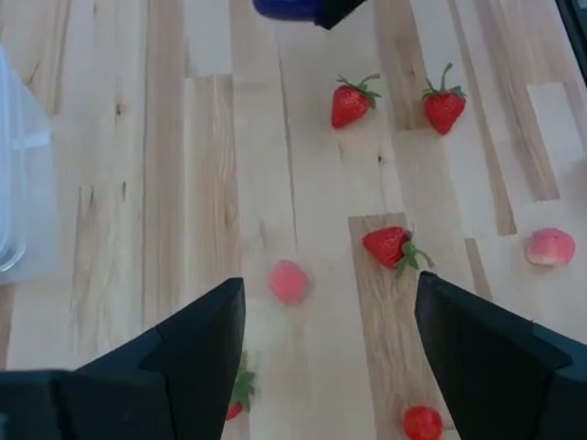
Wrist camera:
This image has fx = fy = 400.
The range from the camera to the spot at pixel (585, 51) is 369 mm.
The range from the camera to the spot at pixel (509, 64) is 366 mm.
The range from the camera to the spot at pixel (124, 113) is 350 mm.
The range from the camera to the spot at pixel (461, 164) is 334 mm.
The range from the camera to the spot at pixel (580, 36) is 374 mm.
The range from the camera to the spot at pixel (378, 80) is 360 mm.
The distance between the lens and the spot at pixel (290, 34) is 376 mm.
